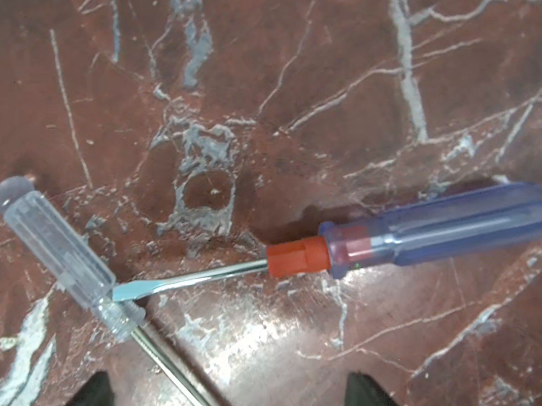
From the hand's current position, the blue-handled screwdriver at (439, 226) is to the right.
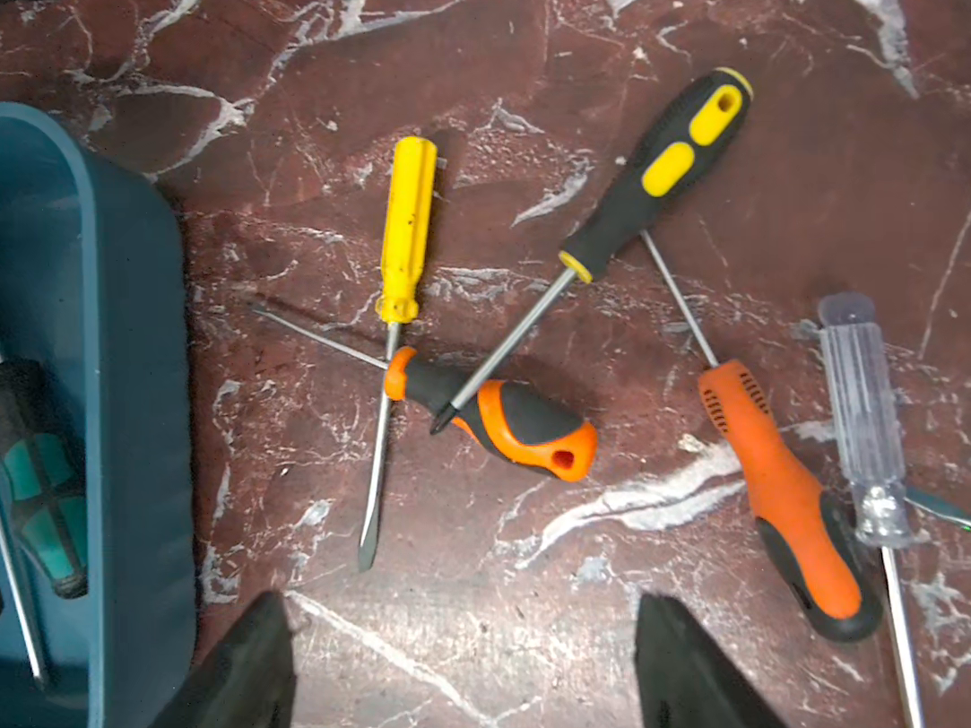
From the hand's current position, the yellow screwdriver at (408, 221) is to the left.
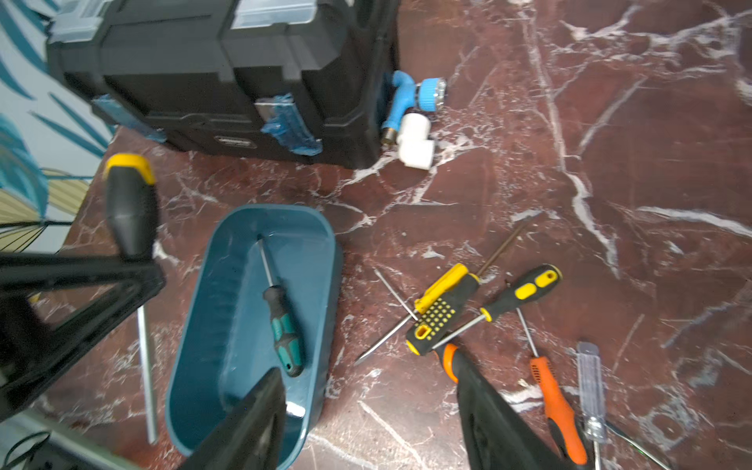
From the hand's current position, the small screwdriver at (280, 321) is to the left.
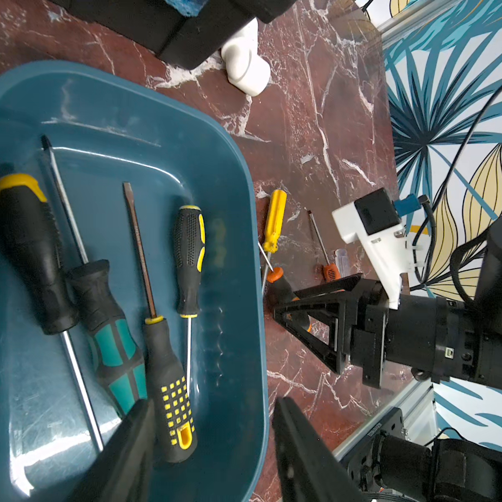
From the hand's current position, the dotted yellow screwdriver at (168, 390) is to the left.
